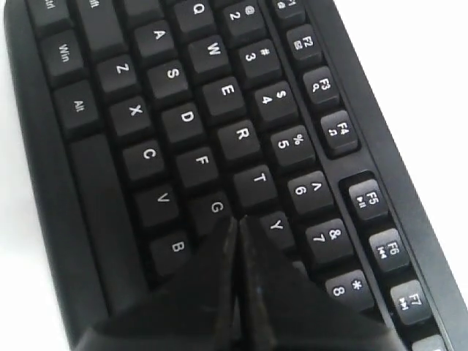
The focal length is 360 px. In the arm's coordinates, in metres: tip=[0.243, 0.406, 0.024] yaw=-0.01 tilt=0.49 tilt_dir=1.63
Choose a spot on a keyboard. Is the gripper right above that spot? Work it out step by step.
Keyboard: at (183, 116)
Where the gripper would land: (237, 256)
Offset right in the image ≈ -0.023 m
Offset up in the image ≈ 0.054 m
Image right, in the arm's axes = (cos(yaw), sin(yaw)) = (cos(-0.01), sin(-0.01)) = (1.000, -0.010)
Image up, in the arm's axes = (-sin(yaw), cos(yaw)) = (0.010, 1.000)
Move = offset right · image right + offset up · image up = -0.023 · (1.000, -0.010) + 0.054 · (0.010, 1.000) = (-0.022, 0.054) m
Target = tip + move = (0.243, 0.406) + (-0.022, 0.054) = (0.221, 0.460) m
Length of the move = √((-0.022)² + 0.054²) = 0.058 m
Lined up (within 0.02 m)? 0.058 ≥ 0.02, so no
